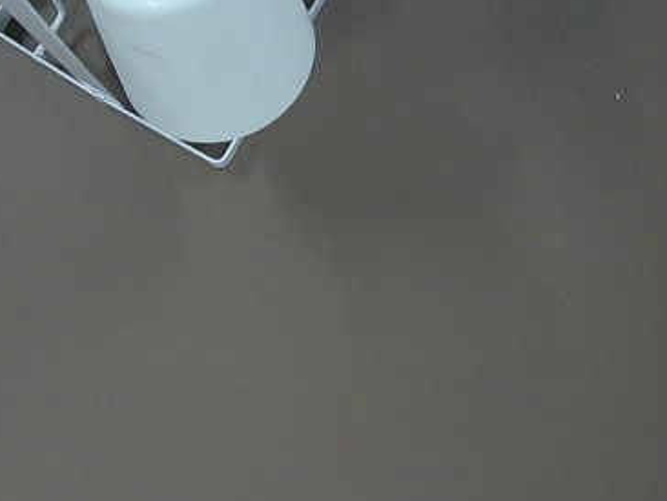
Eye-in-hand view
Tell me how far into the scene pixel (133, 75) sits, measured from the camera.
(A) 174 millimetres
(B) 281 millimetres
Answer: (B) 281 millimetres
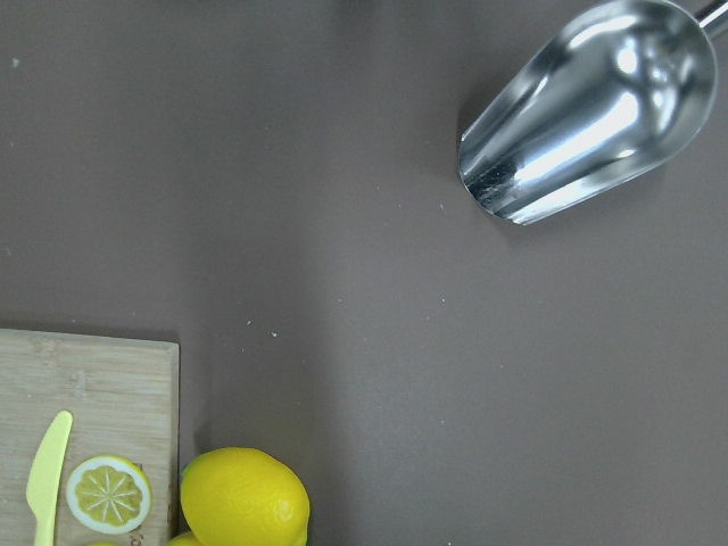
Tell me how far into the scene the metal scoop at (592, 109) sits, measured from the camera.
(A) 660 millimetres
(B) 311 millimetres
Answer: (B) 311 millimetres
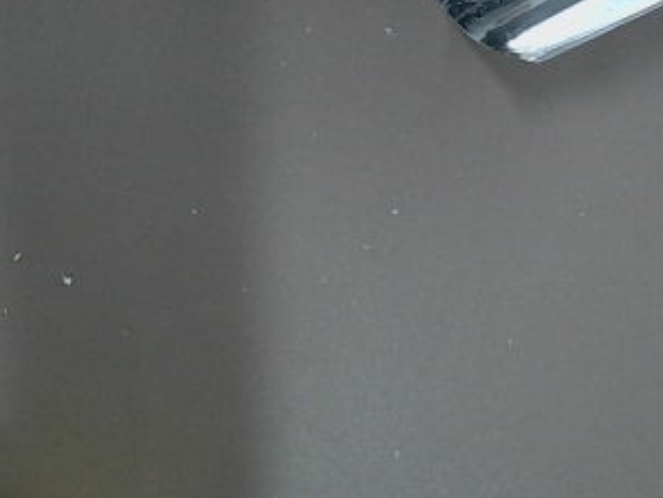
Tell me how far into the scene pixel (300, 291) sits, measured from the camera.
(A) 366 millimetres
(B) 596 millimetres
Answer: (A) 366 millimetres
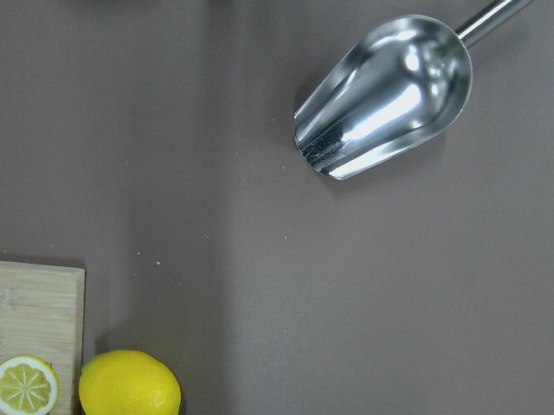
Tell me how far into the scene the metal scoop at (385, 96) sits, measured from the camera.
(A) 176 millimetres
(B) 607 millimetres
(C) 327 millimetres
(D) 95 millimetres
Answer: (C) 327 millimetres
